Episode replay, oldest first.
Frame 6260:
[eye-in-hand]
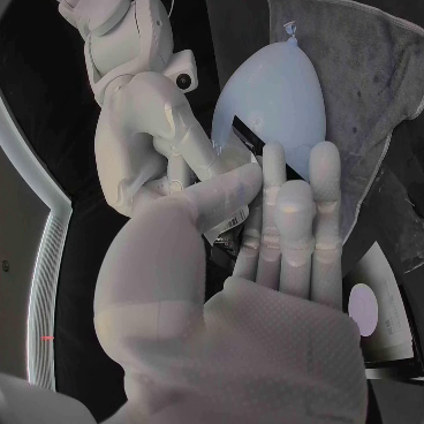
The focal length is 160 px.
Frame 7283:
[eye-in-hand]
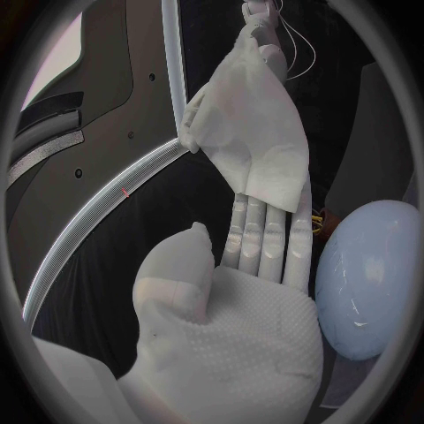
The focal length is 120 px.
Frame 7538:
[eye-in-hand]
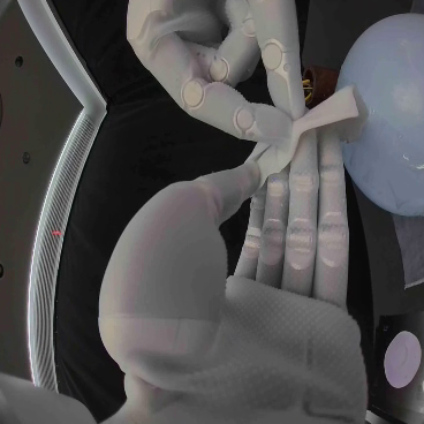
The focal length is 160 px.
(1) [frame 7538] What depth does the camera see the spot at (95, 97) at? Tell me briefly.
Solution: Looks like 98 centimeters.
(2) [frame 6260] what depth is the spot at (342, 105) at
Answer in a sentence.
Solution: I'd say 15 centimeters.
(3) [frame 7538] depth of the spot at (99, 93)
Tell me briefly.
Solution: 101 centimeters.
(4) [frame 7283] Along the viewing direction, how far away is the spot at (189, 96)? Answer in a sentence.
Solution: It's 116 centimeters away.
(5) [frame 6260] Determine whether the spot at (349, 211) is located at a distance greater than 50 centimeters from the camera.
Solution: no
